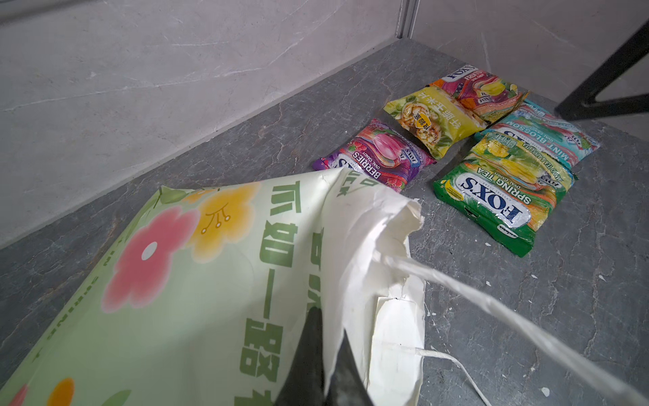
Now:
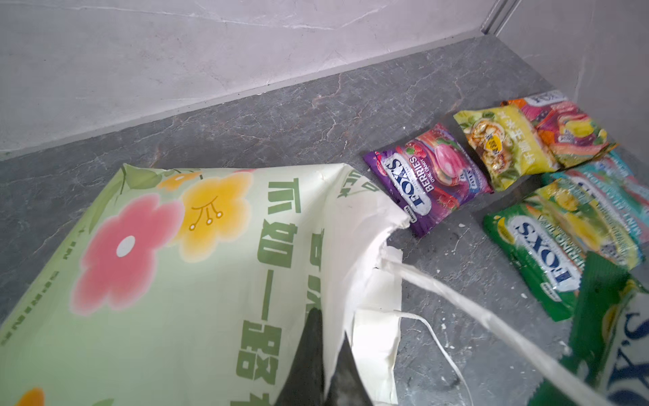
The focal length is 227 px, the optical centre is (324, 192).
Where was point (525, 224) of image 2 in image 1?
[468, 179]
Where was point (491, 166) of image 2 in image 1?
[426, 140]
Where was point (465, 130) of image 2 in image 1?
[396, 117]
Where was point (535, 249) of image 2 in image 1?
[482, 197]
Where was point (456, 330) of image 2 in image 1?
[434, 296]
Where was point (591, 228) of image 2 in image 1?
[525, 166]
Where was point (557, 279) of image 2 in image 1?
[508, 218]
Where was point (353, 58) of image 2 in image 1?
[288, 88]
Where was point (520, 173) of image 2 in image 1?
[452, 138]
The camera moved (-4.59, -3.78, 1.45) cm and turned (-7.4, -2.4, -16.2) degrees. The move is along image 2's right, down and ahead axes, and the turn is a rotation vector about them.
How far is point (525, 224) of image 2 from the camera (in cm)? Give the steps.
Same point in image 1: (468, 179)
Lens distortion: small
Without the rotation = (468, 179) rotated by (7.4, 2.4, 16.2) degrees = (484, 193)
Parallax in x = 484 - 525 = -41 px
Pixels from centre = 484 - 324 = 160 px
Depth = (focal length · move right - pixels from centre · move ahead) / parallax = (227 · (-4.59) - 160 · 1.45) / (-41) = (-1041.93 - 232) / (-41) = -1273.93 / (-41) = 31.1 cm
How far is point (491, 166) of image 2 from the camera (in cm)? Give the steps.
Same point in image 1: (426, 140)
Lens distortion: small
Without the rotation = (426, 140) rotated by (7.4, 2.4, 16.2) degrees = (456, 141)
Parallax in x = 456 - 491 = -35 px
Pixels from centre = 456 - 324 = 132 px
Depth = (focal length · move right - pixels from centre · move ahead) / parallax = (227 · (-4.59) - 132 · 1.45) / (-35) = (-1041.93 - 191.4) / (-35) = -1233.33 / (-35) = 35.2 cm
